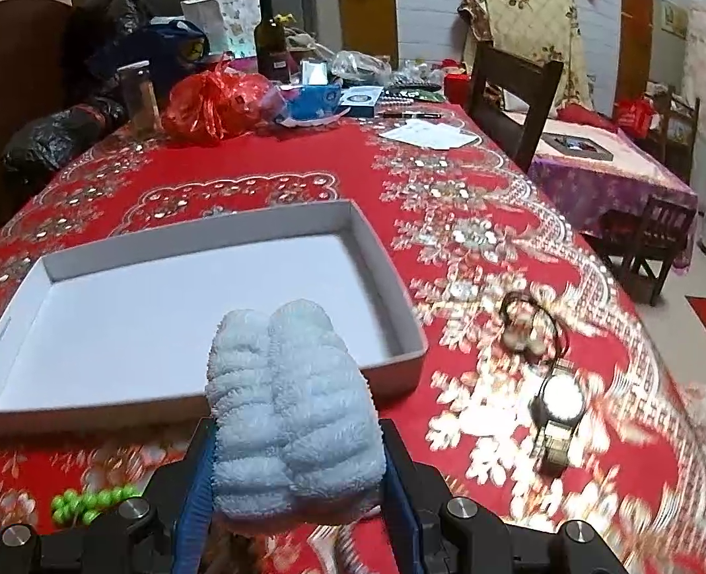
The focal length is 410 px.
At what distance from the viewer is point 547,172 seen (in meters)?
1.580

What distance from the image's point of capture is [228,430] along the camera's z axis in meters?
0.101

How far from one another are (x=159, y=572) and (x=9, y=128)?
138.8 centimetres

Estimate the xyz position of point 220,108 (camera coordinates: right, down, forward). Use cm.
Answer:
(-23.2, -33.8, 68.1)

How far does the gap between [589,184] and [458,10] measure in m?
1.515

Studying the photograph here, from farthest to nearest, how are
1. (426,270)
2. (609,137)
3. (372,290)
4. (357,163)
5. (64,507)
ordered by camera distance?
(609,137) > (357,163) > (426,270) > (372,290) > (64,507)

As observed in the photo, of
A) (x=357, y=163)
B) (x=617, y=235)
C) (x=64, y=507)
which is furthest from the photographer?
(x=617, y=235)

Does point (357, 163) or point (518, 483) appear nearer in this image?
point (518, 483)

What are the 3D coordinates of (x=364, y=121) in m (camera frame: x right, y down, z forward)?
(0.032, -0.325, 0.756)

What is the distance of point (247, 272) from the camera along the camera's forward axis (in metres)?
0.356

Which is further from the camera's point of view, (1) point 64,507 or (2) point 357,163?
(2) point 357,163

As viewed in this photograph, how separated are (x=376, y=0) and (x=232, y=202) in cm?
251.1

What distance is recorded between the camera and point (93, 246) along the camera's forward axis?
354mm

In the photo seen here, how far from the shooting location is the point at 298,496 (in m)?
0.091

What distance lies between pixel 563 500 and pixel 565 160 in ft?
5.742

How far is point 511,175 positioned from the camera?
1.819 feet

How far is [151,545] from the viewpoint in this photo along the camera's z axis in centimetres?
6.1

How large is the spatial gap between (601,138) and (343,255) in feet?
7.557

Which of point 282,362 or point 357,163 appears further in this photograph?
point 357,163

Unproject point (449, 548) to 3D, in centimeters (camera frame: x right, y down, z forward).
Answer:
(2.2, 5.2, 6.9)

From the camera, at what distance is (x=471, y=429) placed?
23.4cm

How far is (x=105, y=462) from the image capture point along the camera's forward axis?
8.02 inches

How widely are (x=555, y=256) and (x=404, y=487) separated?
1.214 feet
